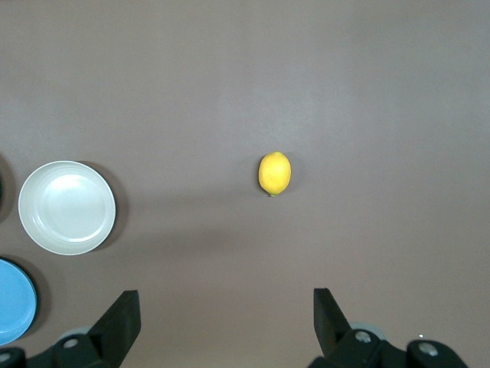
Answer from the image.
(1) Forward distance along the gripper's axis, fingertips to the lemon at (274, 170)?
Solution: 41.6 centimeters
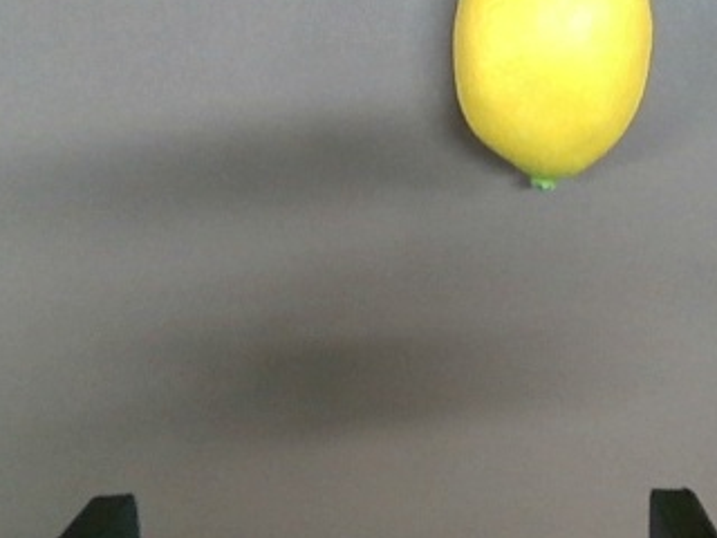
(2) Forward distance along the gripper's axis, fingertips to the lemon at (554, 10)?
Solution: 10.3 centimeters
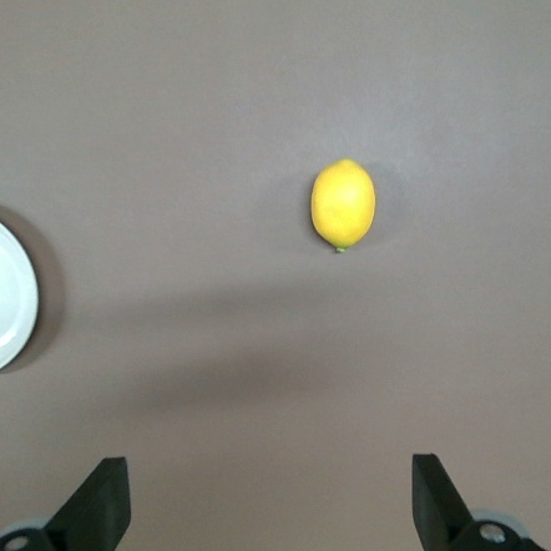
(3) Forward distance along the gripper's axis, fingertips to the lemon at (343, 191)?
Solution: 31.0 centimeters
